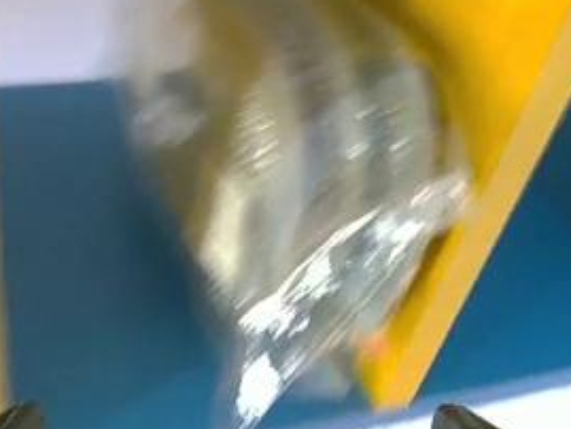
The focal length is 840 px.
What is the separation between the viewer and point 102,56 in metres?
0.475

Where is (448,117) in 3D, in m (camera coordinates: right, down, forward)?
(0.040, -0.023, 0.215)

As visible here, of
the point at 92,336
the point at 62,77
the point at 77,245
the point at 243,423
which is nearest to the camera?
the point at 243,423

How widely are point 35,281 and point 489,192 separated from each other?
159 millimetres

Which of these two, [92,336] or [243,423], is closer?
[243,423]

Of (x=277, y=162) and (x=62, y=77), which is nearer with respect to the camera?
(x=277, y=162)

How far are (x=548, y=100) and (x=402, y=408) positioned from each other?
122 mm

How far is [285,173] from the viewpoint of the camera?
19.4cm

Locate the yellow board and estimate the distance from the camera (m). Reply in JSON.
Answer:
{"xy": [546, 37], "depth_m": 0.188}

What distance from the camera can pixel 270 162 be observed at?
19.5 centimetres

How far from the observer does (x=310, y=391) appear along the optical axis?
0.268m

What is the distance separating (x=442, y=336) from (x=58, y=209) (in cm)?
15.3

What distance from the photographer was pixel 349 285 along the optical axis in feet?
0.711

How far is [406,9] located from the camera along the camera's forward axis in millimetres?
236

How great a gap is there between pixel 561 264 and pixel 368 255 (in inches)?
6.64

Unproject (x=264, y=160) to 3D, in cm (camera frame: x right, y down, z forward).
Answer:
(-0.5, -1.2, 19.6)

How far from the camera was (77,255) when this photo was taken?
0.299 metres

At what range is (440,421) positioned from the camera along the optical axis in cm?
14.4
